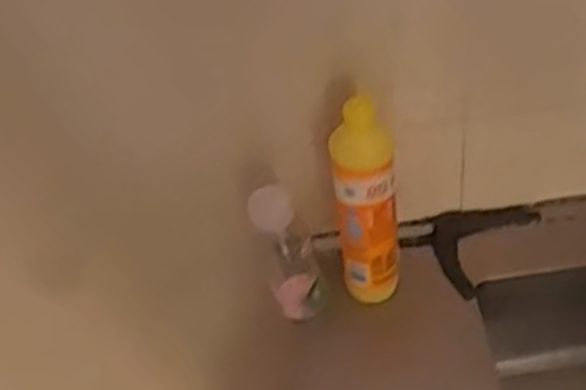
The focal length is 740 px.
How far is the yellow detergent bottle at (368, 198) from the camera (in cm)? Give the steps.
Endpoints: (355, 94), (381, 303)
Actual span ≈ 19.6 cm
Apparent span = sqrt((381 - 355)^2 + (303 - 94)^2) = 211 px
Distance = focal length * actual span / apparent span = 740 * 19.6 / 211 = 68.7 cm
